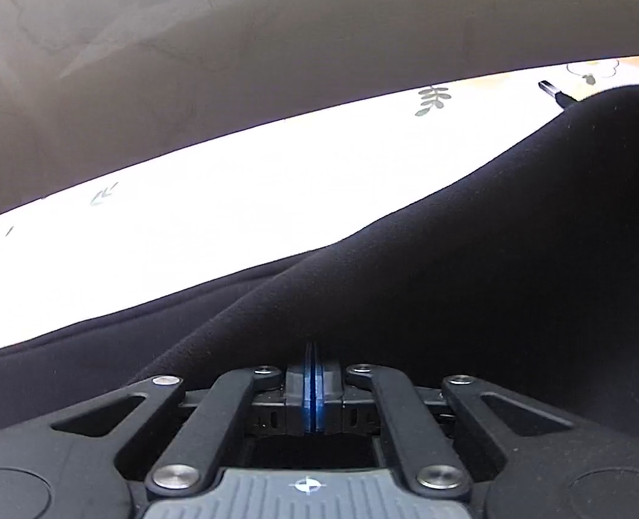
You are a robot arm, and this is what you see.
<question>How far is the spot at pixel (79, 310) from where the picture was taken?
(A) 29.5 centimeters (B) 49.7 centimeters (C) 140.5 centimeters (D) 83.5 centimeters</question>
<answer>A</answer>
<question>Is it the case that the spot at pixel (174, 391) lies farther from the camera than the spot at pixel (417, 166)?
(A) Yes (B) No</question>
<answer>B</answer>
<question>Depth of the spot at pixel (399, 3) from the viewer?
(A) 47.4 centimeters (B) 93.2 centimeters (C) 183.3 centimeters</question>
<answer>A</answer>
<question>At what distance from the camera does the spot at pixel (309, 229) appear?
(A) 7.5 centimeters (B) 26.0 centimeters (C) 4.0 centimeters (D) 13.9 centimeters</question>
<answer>B</answer>
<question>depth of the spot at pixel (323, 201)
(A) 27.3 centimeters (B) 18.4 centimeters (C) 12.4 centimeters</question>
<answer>A</answer>
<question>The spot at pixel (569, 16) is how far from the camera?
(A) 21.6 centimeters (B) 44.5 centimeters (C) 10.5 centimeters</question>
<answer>B</answer>
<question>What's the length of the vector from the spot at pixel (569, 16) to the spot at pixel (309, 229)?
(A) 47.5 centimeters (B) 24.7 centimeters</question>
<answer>A</answer>
